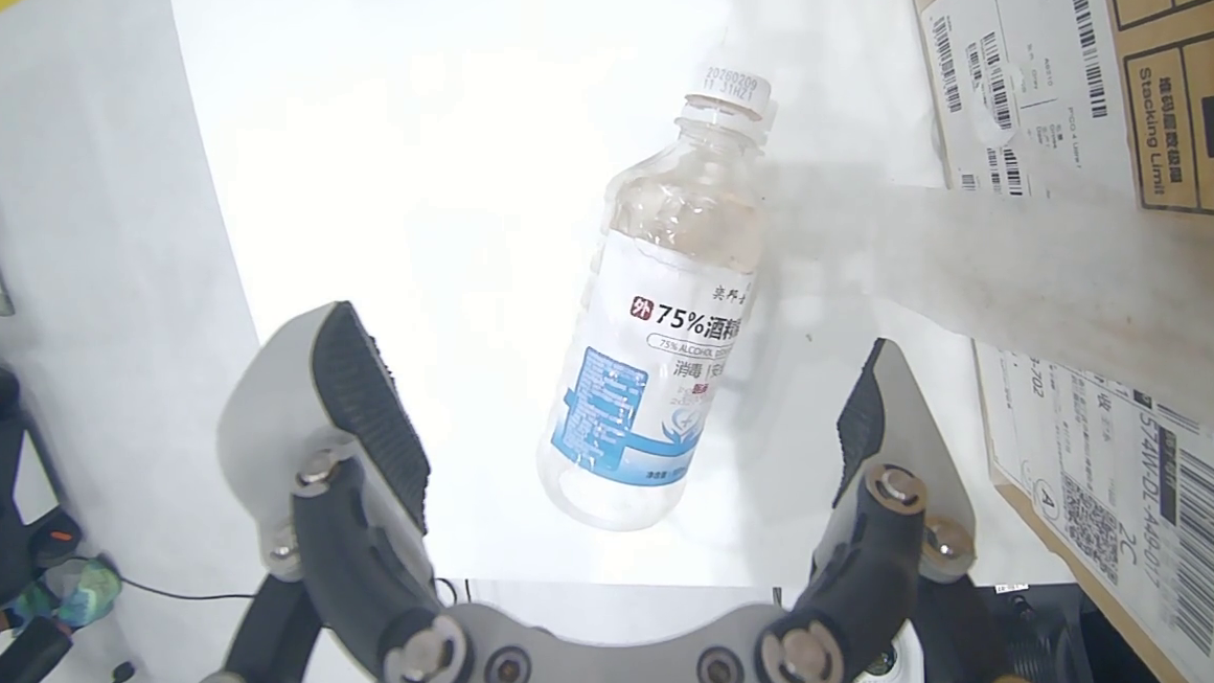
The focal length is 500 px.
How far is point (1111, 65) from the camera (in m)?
0.100
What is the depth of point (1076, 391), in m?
0.145
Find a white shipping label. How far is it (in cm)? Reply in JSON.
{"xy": [1114, 504], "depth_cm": 13.7}
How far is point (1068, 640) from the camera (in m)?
0.606
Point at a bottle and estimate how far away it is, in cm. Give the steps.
Pixel: (667, 293)
Edge pixels: (604, 527), (726, 69)
Size in the image = √((726 - 604)² + (527 - 69)²) = 474 px
True size ≈ 17.3 cm
Depth = focal length × true size / size in the image = 500 × 17.3 / 474 = 18.2 cm
